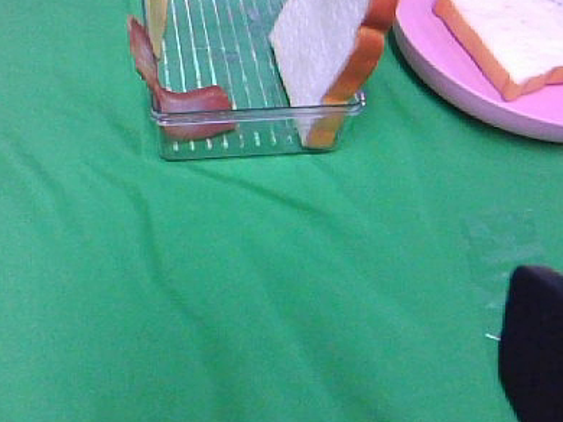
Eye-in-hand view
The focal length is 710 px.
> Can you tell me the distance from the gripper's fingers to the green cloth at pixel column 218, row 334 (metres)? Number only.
0.277
